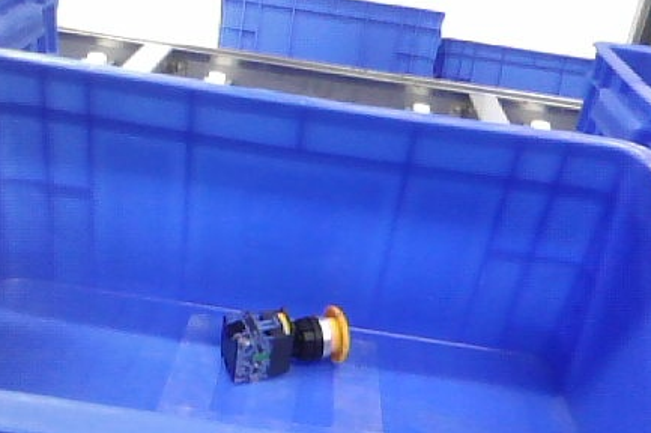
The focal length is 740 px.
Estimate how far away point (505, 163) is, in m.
0.460
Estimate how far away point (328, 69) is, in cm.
110.2
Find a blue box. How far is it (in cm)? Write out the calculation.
Position in the image: (280, 21)
Opposite edges: (221, 13), (436, 45)
Size in pixels = sqrt((436 - 221)**2 + (45 - 13)**2) = 217 px
True size ~ 41.5 cm
Distance = focal length * true size / size in pixels = 740 * 41.5 / 217 = 141.5 cm
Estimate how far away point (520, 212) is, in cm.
47.7
